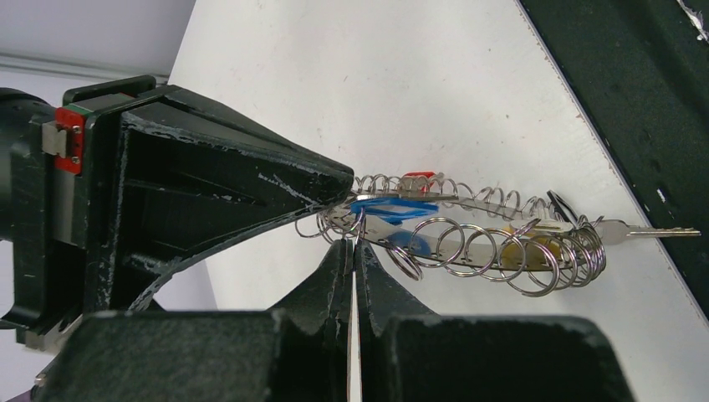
depth offset the surface at column 628, row 64 relative to the surface at column 206, row 237 - 0.059 m
the surface at column 147, row 193 range from camera - 0.139 m
camera-to-surface at column 610, row 385 distance - 0.030 m
point-to-point distance the surface at column 664, row 249–the surface at column 610, row 385 - 0.234 m
estimated depth of the surface at column 94, row 305 - 0.147 m
